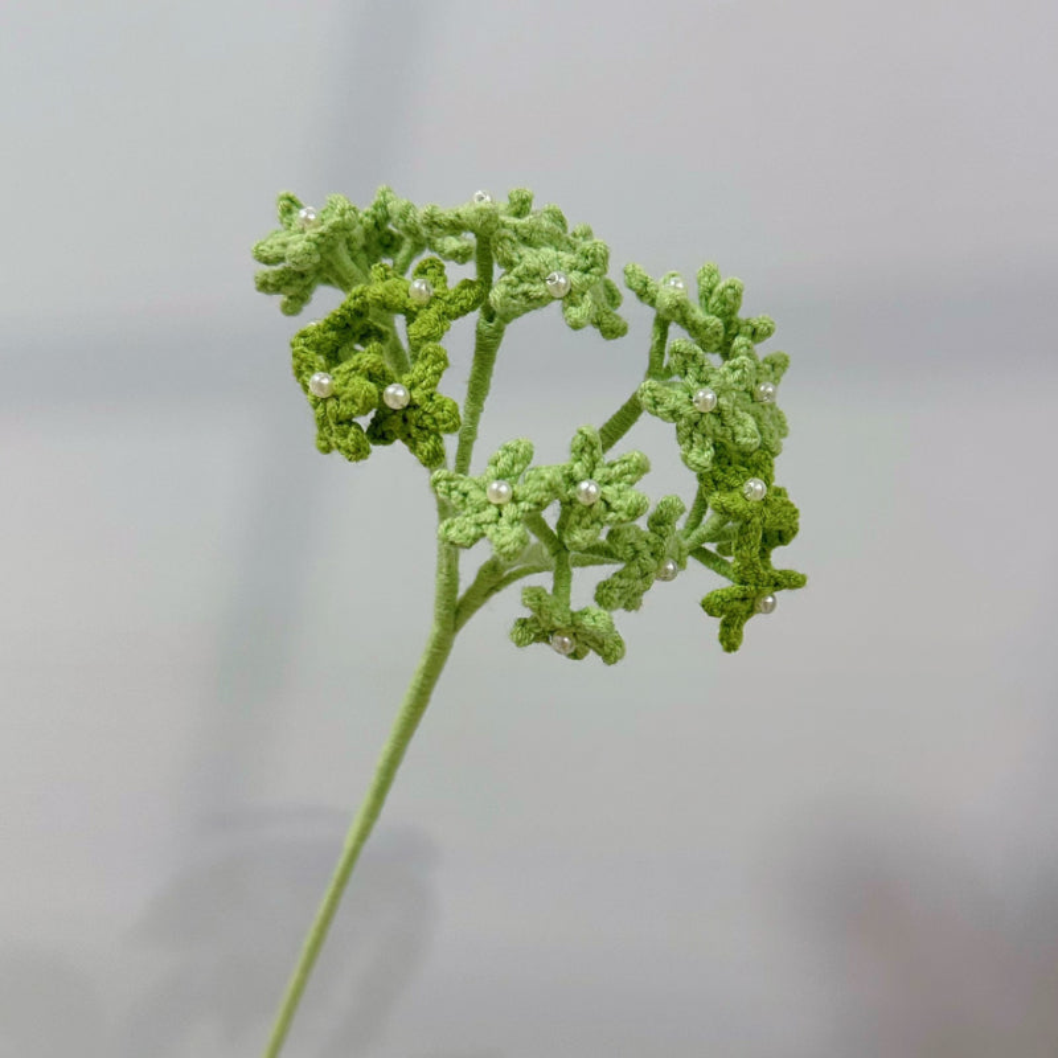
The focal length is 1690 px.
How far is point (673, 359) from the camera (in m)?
0.269
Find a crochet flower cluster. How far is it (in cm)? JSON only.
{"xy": [516, 493], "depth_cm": 25.3}
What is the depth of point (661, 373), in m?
0.274
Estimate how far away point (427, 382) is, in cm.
25.6
